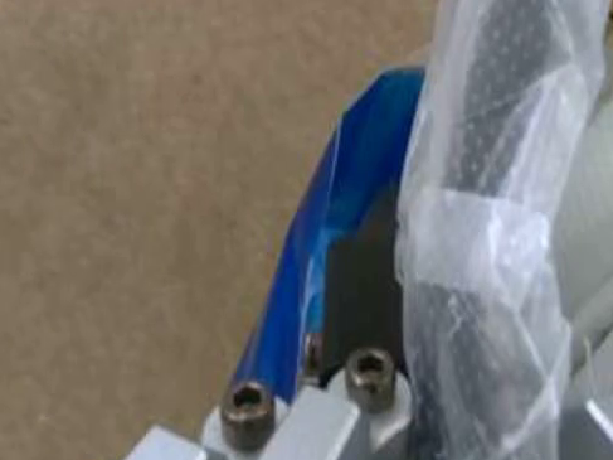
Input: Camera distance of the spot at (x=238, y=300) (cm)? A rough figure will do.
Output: 42
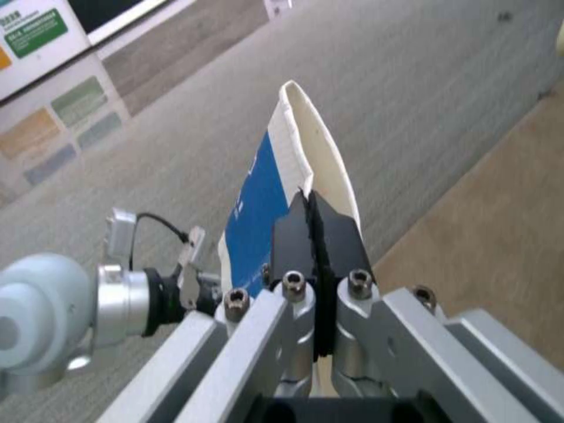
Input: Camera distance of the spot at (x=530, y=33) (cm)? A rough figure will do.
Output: 110
